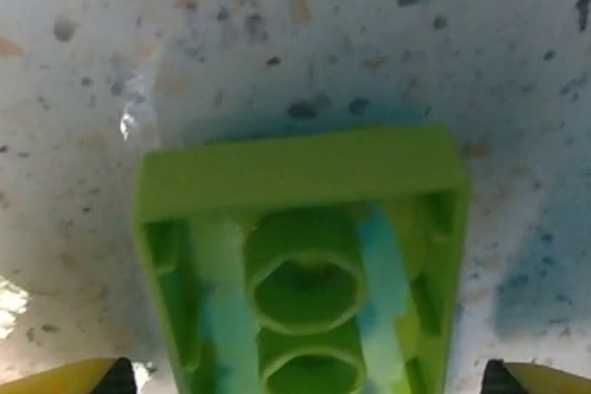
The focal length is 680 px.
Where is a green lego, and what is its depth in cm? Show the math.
Location: (301, 258)
Edges: (167, 341), (452, 308)
Span in pixels = √((452 - 167)² + (341 - 308)²) = 287 px
Real span ≈ 3.1 cm
Distance = focal length · real span / span in pixels = 680 · 3.1 / 287 = 7.3 cm
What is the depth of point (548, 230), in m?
0.088
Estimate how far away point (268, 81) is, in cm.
7.1
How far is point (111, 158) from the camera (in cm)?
7.5
